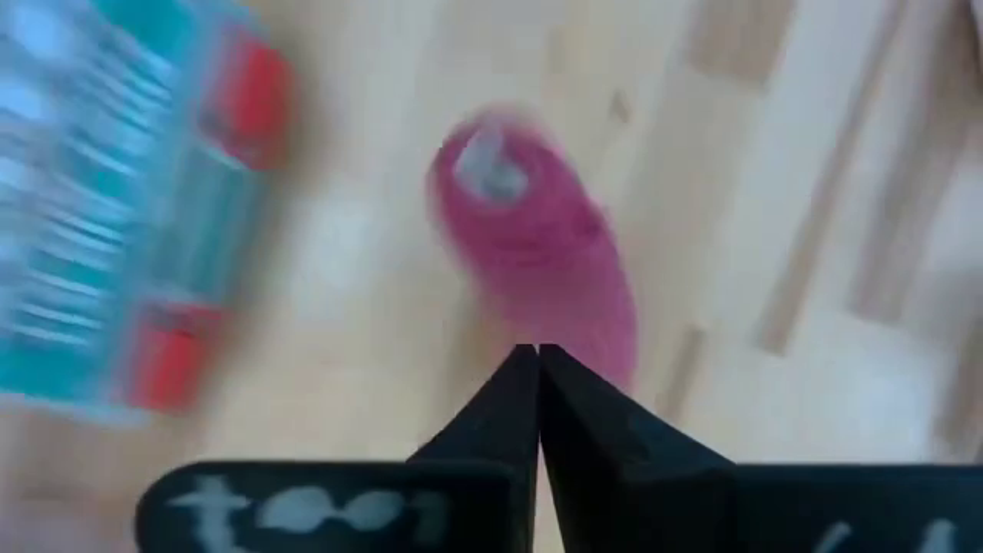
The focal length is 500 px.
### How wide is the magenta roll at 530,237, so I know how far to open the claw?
5.9 centimetres

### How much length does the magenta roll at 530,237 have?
13.3 centimetres

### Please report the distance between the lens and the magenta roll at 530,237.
20.9 centimetres

